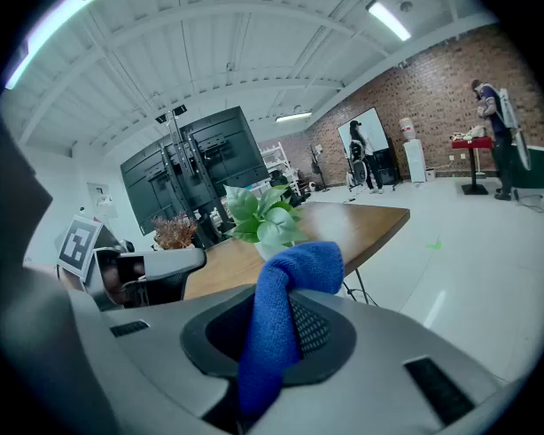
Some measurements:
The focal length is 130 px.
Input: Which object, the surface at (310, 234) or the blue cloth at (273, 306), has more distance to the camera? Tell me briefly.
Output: That would be the surface at (310, 234).
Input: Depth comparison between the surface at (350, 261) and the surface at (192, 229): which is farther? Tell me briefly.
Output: Looks like the surface at (192, 229).
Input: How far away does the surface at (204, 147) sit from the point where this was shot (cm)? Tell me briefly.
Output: I'd estimate 81.4 centimetres.
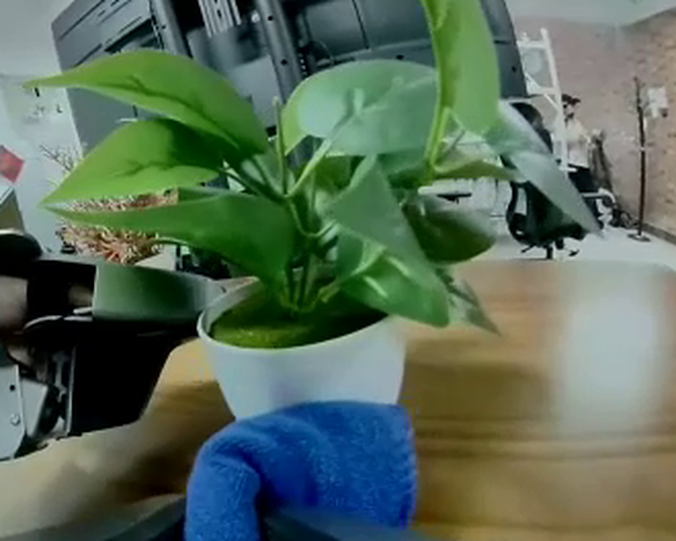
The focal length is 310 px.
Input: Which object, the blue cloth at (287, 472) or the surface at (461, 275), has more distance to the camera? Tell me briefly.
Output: That would be the surface at (461, 275).
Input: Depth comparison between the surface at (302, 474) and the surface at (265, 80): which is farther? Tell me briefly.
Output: Looks like the surface at (265, 80).
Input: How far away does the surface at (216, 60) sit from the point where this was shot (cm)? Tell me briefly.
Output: I'd estimate 61.2 centimetres.
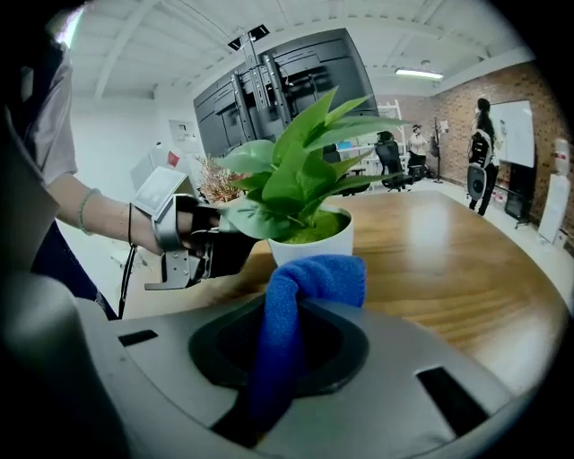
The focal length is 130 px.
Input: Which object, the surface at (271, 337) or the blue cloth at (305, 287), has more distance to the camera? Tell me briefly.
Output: That would be the blue cloth at (305, 287).
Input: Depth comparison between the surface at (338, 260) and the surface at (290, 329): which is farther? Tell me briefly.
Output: Looks like the surface at (338, 260).
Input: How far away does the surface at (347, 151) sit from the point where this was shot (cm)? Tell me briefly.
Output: I'd estimate 261.2 centimetres.
